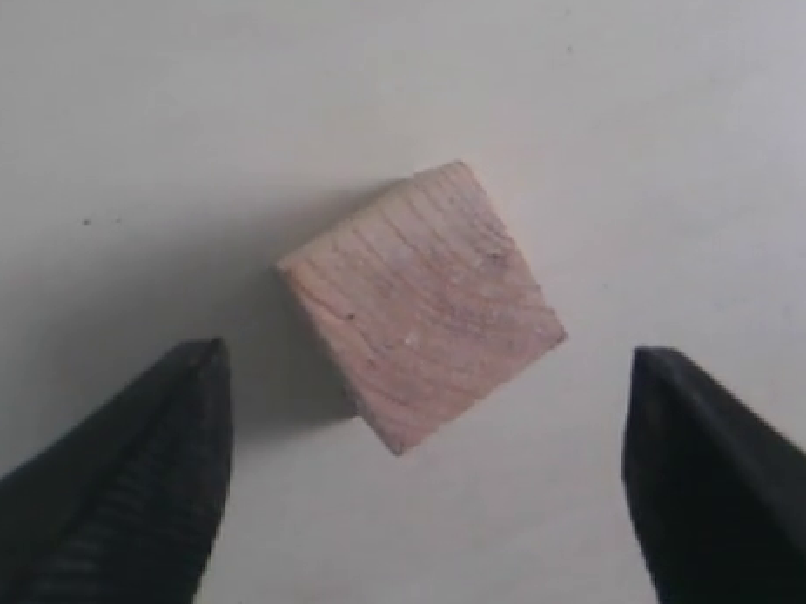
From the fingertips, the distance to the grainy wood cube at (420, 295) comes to 3.5 cm.
